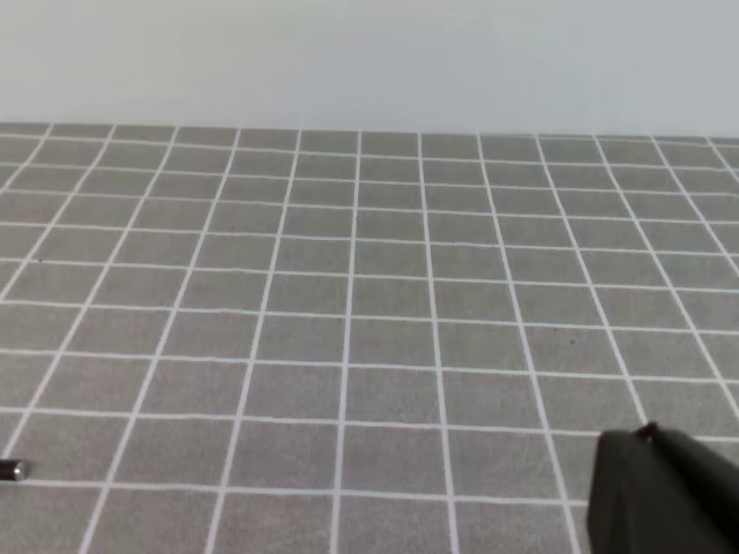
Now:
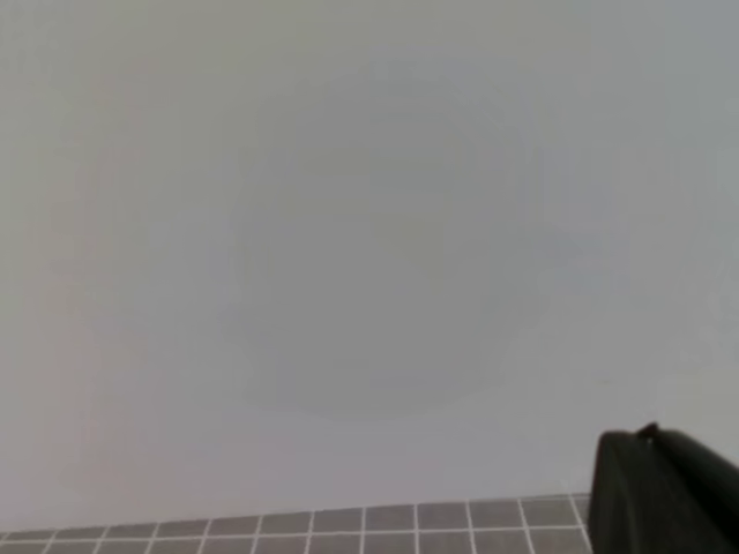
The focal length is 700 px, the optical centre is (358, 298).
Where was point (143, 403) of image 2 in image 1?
out of view
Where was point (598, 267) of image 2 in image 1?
out of view
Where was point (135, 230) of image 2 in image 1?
out of view
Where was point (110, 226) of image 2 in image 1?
out of view
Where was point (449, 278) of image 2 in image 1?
out of view
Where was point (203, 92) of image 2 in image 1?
out of view
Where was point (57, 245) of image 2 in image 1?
out of view
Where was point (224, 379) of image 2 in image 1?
out of view
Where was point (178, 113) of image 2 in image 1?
out of view
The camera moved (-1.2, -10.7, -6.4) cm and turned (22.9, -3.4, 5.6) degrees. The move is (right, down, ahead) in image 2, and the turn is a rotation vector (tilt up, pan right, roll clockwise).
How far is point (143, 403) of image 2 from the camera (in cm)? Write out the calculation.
In image 1: out of view, so can't triangulate
Estimated depth ≈ 59.9 cm
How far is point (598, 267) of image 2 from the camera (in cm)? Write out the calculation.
In image 1: out of view, so can't triangulate
Estimated depth ≈ 55.5 cm
